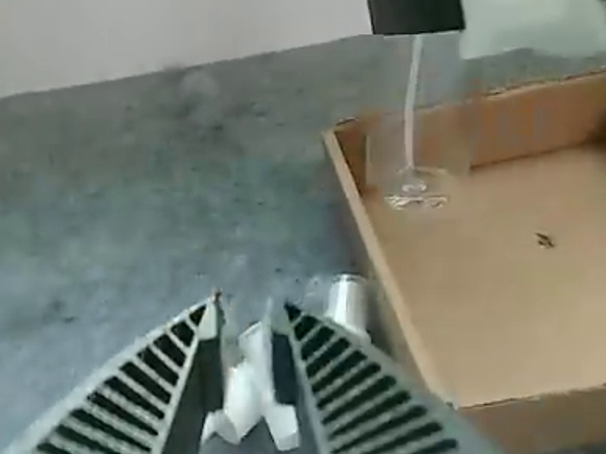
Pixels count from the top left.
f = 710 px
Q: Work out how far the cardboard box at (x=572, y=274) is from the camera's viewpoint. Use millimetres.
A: approximately 299 millimetres
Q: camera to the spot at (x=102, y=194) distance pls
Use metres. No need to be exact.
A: approximately 0.37 metres
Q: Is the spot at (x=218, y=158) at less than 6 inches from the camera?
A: no
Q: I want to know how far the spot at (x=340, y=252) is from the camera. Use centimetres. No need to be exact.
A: approximately 32 centimetres
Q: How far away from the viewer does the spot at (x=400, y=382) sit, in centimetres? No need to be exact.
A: approximately 11 centimetres
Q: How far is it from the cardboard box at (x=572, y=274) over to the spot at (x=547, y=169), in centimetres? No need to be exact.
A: approximately 7 centimetres
